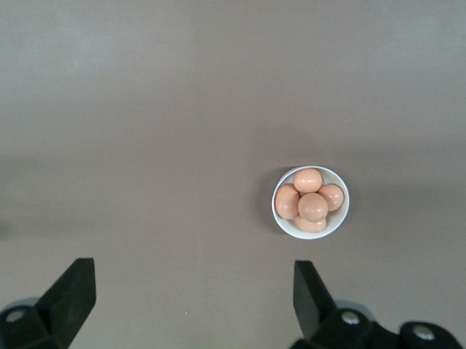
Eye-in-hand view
Suppose you drive the end effector forward by 80 cm. Would you still come up short of the orange-brown egg located at (311, 206)? Return a boolean. Answer: false
How far apart are the fingertips and the bowl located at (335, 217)? Round it. Answer: The straight-line distance between the gripper tips and the bowl is 42 cm.
Identify whether the orange-brown egg located at (311, 206) is left or right of the gripper in the image. Answer: Relative to the gripper, the orange-brown egg located at (311, 206) is on the right.
